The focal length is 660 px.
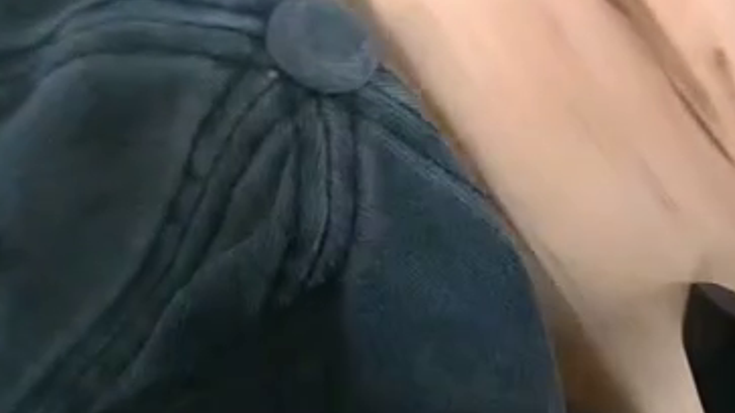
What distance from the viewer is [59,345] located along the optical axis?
0.11 metres

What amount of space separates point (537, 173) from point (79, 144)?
73 mm

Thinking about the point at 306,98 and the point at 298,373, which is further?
the point at 306,98

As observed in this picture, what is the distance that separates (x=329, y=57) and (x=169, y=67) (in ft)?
0.08

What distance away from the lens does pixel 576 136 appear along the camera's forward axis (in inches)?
4.14

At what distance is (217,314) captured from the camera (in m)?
0.10

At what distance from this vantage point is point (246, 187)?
10.5 cm

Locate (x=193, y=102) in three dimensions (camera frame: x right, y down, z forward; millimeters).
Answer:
(-26, -16, 104)

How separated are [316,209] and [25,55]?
0.166ft

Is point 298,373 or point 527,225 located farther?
point 527,225

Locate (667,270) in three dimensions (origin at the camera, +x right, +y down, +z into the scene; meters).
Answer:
(0.051, 0.011, 0.106)

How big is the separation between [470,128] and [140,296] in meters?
0.06

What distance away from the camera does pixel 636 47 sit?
0.310 feet

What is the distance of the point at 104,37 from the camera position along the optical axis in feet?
0.34

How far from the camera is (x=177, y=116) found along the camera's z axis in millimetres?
105

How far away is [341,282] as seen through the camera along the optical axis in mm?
102

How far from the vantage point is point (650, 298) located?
109 millimetres

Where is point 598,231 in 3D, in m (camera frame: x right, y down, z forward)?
(0.040, 0.004, 0.110)
